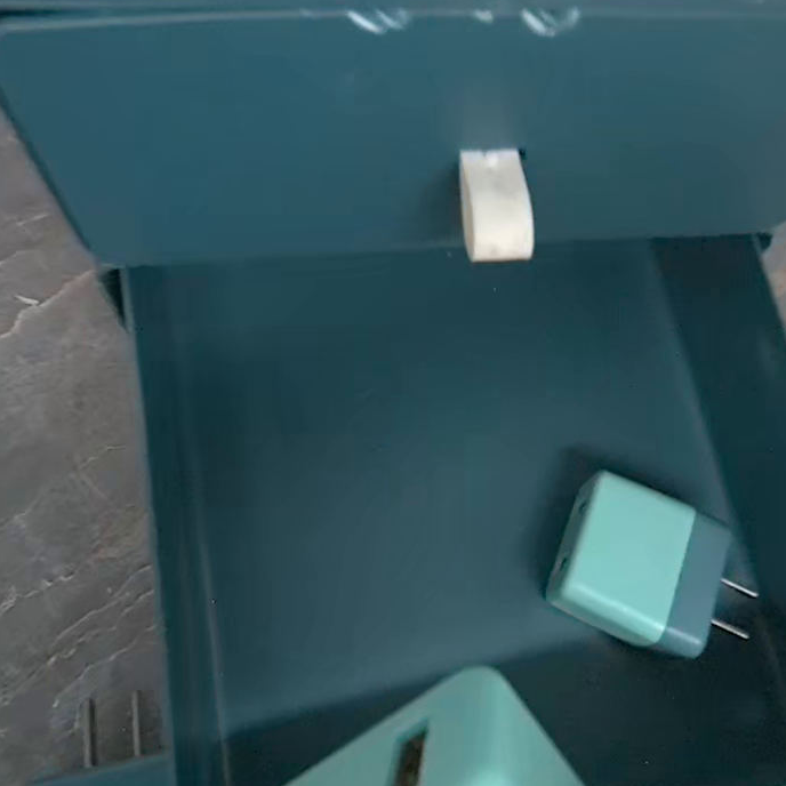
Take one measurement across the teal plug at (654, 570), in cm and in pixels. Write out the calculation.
Real span ≈ 4.9 cm
Edge pixels: (564, 535), (717, 596)
Span in pixels = √((717 - 564)² + (596 - 535)²) = 165 px
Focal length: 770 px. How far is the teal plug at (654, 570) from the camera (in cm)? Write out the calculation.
Distance from the camera = focal length · real span / span in pixels = 770 · 4.9 / 165 = 22.9 cm
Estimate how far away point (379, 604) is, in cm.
24.3
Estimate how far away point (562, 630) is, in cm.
24.9
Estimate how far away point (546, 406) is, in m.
0.271
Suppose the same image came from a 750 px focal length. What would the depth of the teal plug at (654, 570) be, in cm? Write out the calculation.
Distance from the camera = focal length · real span / span in pixels = 750 · 4.9 / 165 = 22.3 cm
